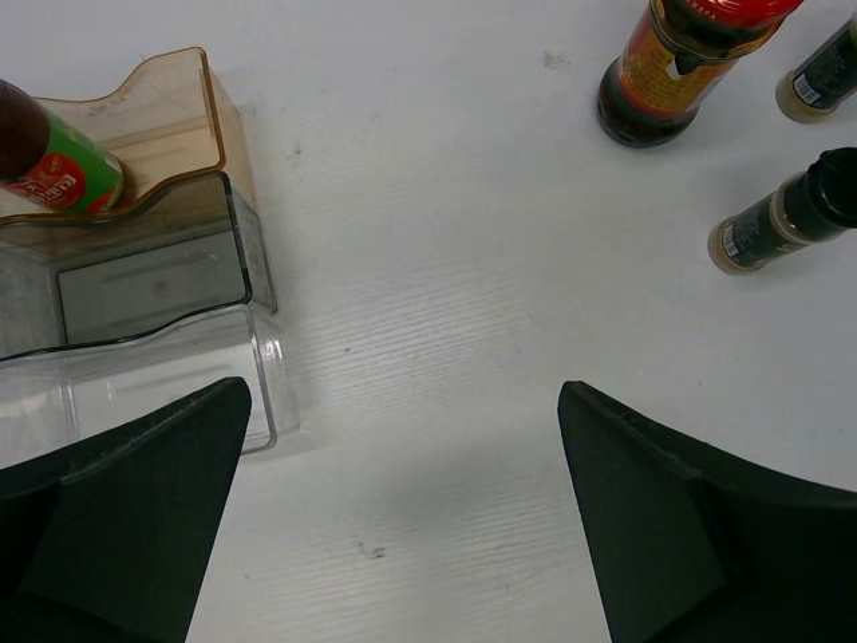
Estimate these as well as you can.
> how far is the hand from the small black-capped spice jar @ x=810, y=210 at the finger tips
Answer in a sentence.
From the fingertips, the distance to the small black-capped spice jar @ x=810, y=210 comes to 23.3 cm.
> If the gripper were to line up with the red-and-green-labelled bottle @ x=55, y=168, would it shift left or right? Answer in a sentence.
To reach the red-and-green-labelled bottle @ x=55, y=168, the hand has to go left.
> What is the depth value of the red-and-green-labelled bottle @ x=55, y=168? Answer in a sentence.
The z-distance from the camera to the red-and-green-labelled bottle @ x=55, y=168 is 28.8 cm.
